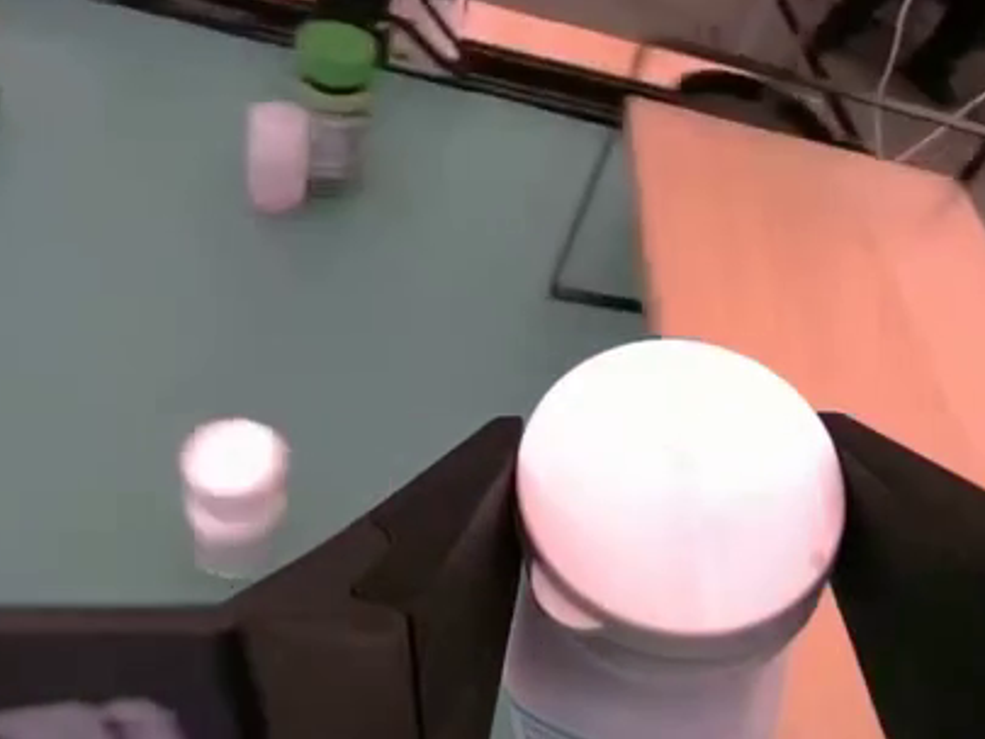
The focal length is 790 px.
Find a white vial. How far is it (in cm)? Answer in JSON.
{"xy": [234, 450], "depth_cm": 28.7}
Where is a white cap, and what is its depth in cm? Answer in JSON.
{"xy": [677, 460], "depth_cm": 9.9}
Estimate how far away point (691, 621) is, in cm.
8.5
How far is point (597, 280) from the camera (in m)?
0.514
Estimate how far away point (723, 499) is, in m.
0.095
